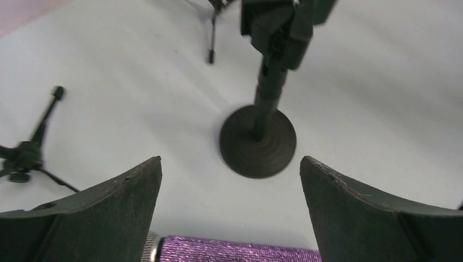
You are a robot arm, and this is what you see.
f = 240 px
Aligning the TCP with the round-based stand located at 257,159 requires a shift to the right.
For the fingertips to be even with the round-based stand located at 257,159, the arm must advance 9.3 centimetres.
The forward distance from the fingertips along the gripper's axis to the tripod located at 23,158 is 8.1 centimetres.
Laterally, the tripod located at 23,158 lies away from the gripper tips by 26.2 centimetres left.
